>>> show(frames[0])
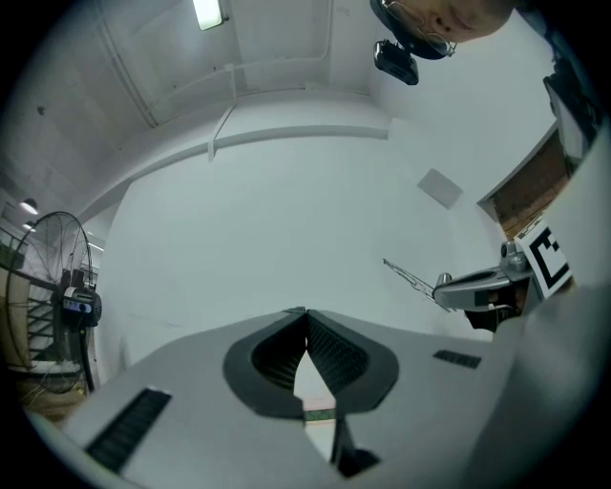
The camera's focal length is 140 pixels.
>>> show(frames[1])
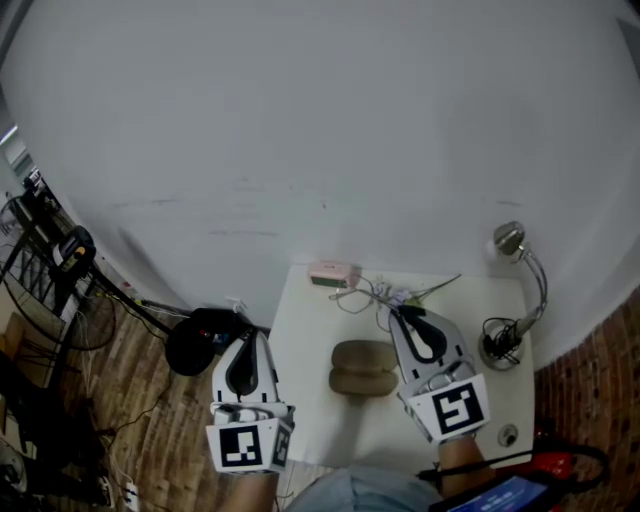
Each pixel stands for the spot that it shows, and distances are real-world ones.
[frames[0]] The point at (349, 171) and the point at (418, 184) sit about 40.5cm from each other.
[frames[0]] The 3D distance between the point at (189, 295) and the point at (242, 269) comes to 25.2cm.
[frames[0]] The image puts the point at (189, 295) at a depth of 45.4cm.
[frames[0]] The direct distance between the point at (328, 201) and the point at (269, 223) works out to 27.1cm.
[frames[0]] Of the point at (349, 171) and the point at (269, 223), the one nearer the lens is the point at (269, 223).
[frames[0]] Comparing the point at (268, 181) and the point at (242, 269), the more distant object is the point at (268, 181).
